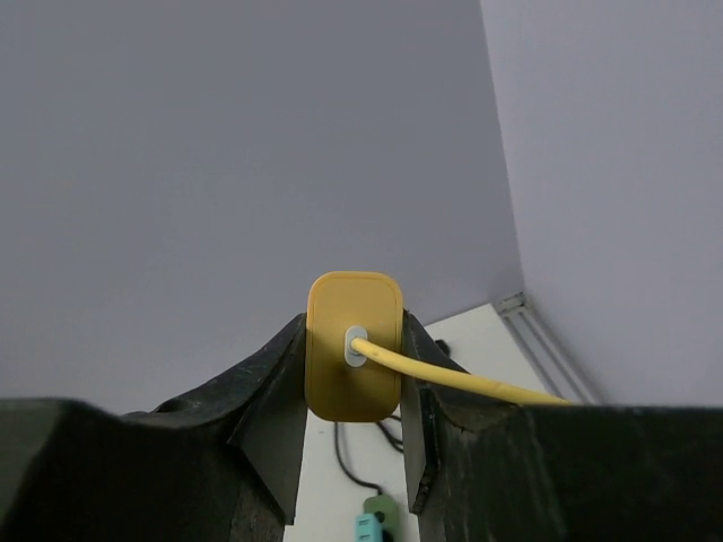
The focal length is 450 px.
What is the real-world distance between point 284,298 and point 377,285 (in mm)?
716

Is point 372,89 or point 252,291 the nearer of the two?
point 372,89

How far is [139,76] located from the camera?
0.58 m

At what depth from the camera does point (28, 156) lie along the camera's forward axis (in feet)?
2.01

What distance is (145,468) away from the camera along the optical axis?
4.3 cm

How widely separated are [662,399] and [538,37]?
1.485ft

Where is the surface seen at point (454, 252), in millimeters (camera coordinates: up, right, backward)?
(30, 157, -830)

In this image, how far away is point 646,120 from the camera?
0.38 meters

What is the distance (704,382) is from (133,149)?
2.486 feet

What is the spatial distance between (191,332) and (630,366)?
72.4 centimetres

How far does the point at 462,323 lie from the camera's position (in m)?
0.88

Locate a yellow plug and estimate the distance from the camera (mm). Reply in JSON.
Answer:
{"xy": [354, 361], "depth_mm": 122}

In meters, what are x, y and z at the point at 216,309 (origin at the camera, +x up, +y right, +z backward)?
(-0.076, -0.283, -0.812)

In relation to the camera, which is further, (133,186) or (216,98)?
(133,186)

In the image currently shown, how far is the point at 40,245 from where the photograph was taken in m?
0.69

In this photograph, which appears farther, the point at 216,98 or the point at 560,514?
the point at 216,98

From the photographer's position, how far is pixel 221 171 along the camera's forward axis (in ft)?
2.21

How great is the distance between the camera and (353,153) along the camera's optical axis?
0.69m
